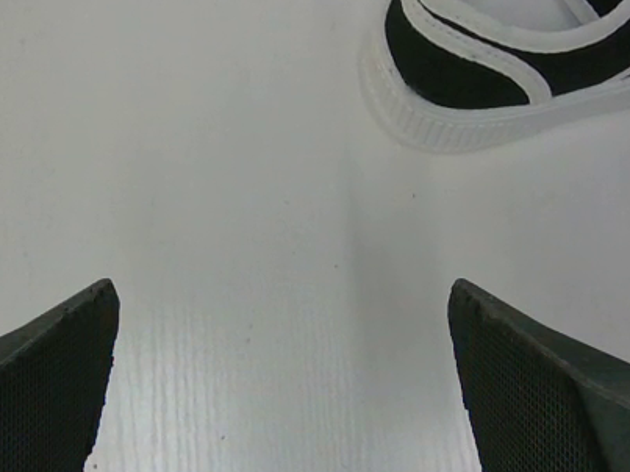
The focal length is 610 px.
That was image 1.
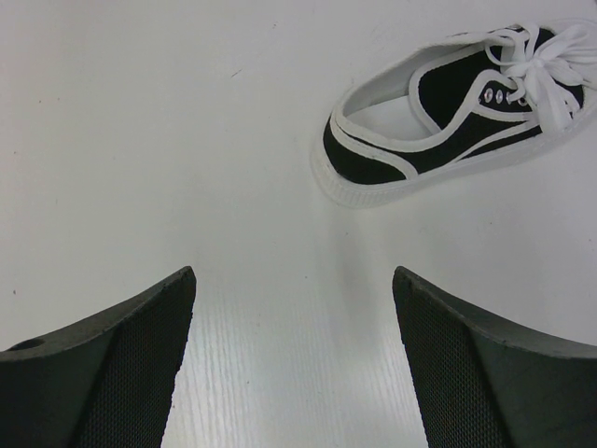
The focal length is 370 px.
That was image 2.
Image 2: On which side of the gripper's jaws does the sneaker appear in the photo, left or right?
Right.
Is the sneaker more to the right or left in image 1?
Right.
